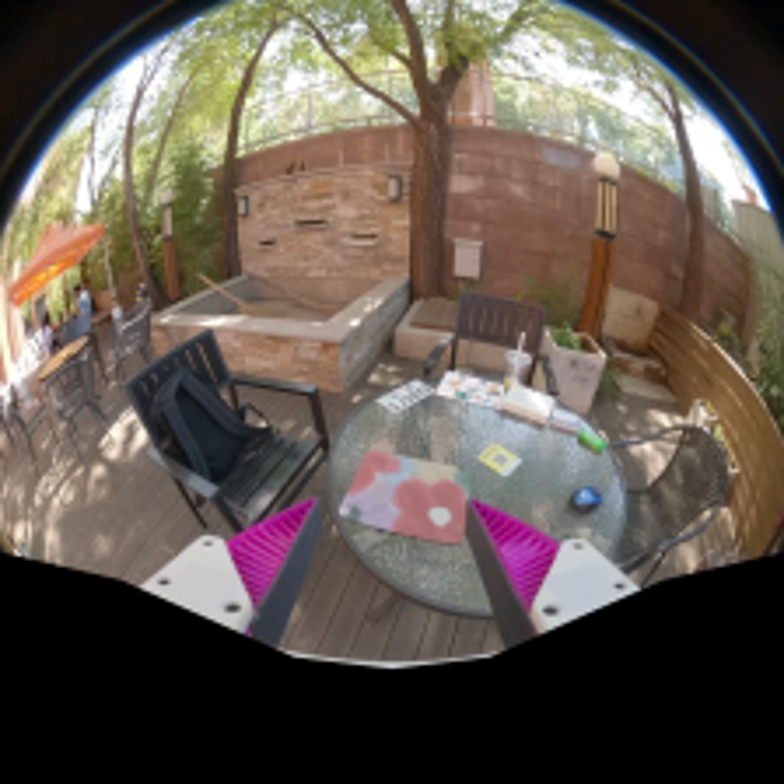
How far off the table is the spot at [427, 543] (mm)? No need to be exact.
It's 0 millimeters up.
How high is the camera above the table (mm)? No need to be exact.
It's 528 millimeters up.
